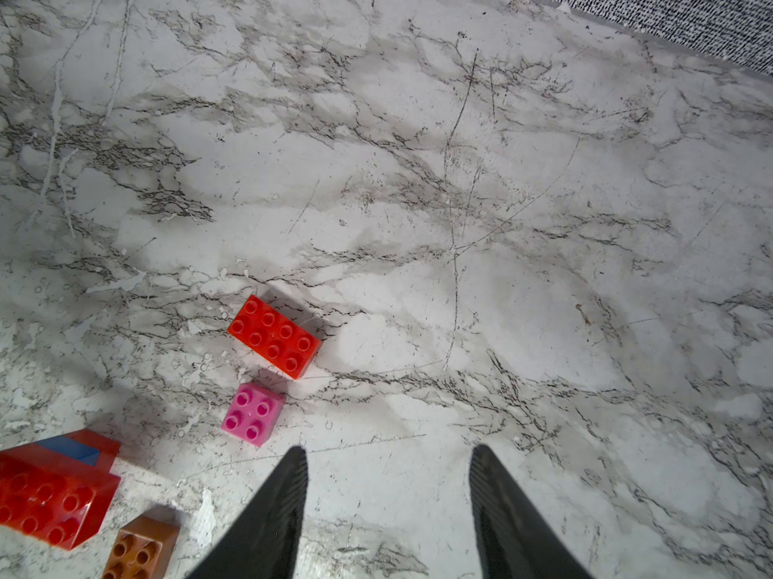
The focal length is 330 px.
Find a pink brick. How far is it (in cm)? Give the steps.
Pixel: (253, 412)
Endpoints: (231, 403), (275, 424)
Apparent span = sqrt((275 - 231)^2 + (424 - 403)^2) = 49 px
Real span ≈ 3.5 cm
Distance = focal length * real span / apparent span = 330 * 3.5 / 49 = 23.6 cm
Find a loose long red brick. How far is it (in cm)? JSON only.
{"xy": [275, 336], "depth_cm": 24.7}
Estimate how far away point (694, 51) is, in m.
0.33
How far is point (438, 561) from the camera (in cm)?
23.7
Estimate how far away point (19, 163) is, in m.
0.29
